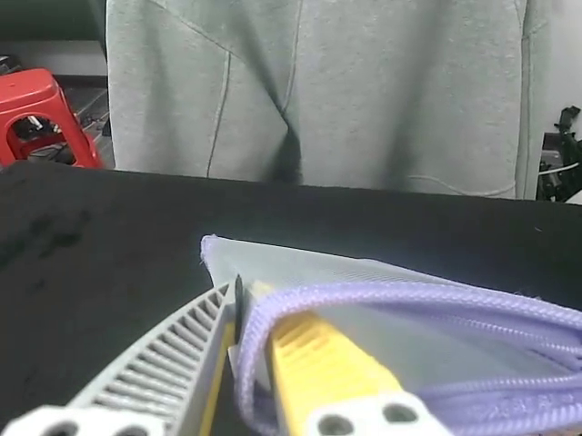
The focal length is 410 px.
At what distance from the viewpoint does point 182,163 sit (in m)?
0.72

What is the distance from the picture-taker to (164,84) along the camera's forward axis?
632 mm

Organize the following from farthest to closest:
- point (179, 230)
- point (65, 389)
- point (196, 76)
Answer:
point (196, 76) > point (179, 230) > point (65, 389)

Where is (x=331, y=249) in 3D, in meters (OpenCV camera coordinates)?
(0.047, 0.034, 0.381)

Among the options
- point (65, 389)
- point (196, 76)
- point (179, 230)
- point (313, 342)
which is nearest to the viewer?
point (313, 342)

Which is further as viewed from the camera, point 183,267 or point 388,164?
point 388,164

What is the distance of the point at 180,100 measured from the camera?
646mm

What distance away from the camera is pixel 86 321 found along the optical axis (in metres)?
0.35

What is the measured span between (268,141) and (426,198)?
1.131 ft

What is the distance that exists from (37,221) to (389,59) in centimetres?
47.3

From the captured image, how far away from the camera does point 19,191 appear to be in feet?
1.64

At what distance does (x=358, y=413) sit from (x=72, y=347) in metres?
0.33

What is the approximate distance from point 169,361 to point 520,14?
623 millimetres

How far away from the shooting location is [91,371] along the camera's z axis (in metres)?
0.32

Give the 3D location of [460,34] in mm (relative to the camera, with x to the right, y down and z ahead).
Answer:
(241, -239, 558)

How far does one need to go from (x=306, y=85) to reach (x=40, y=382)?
1.537ft

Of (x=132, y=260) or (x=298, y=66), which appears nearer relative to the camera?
(x=132, y=260)

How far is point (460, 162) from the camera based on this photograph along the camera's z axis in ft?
2.19

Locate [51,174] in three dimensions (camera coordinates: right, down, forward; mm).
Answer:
(-287, -48, 520)

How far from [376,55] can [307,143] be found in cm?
16.8

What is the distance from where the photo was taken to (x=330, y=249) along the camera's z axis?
1.251 ft

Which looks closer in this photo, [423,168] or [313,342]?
[313,342]

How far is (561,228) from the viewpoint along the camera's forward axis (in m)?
0.37
